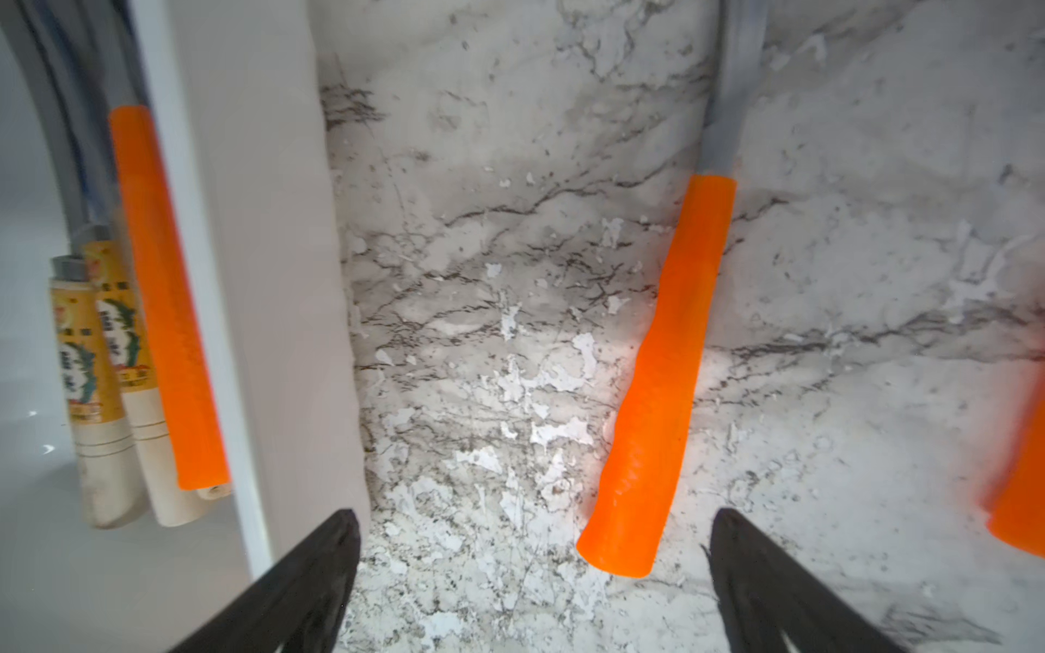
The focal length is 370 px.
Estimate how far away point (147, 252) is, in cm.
14.4
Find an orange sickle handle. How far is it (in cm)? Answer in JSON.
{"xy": [618, 540], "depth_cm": 14.4}
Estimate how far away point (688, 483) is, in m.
0.153
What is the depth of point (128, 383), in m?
0.168
